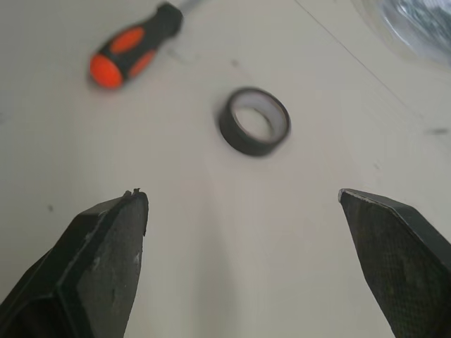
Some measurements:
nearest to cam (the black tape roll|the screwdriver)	screwdriver
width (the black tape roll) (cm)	4.7
